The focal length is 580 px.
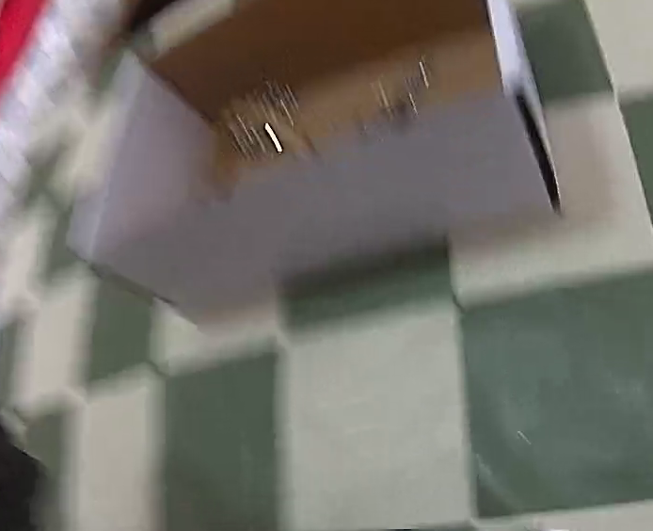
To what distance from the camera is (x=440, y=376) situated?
0.633ft

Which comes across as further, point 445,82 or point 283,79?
point 283,79

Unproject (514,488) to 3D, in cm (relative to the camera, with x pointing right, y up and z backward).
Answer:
(5.7, -6.9, -16.4)

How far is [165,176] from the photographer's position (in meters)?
0.272

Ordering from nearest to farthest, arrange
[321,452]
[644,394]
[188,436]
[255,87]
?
[644,394]
[321,452]
[188,436]
[255,87]

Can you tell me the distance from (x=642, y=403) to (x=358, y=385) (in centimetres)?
10.0

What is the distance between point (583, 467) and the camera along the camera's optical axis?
156 millimetres

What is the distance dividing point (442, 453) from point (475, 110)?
0.109 metres

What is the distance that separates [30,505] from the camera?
154 mm

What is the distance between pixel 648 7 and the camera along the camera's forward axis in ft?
0.713

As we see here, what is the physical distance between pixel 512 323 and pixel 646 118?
9.8 cm

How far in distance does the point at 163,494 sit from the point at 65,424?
0.096 metres

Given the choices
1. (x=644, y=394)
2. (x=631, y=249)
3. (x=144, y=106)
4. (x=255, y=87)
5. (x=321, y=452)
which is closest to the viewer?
(x=644, y=394)

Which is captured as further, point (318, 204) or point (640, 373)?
point (318, 204)

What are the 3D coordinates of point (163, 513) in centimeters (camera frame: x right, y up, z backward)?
(-7.7, -10.3, -23.4)

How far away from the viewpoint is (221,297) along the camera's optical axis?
0.252 meters

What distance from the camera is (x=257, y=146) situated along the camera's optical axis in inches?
11.46

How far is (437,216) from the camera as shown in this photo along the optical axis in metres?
0.200

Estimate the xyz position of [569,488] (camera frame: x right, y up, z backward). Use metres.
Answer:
(0.073, -0.067, -0.155)

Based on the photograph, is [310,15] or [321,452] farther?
[310,15]

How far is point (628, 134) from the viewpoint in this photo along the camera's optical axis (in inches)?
7.70

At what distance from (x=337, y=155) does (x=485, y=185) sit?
5.0 centimetres

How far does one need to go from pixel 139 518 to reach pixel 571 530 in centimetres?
19.0
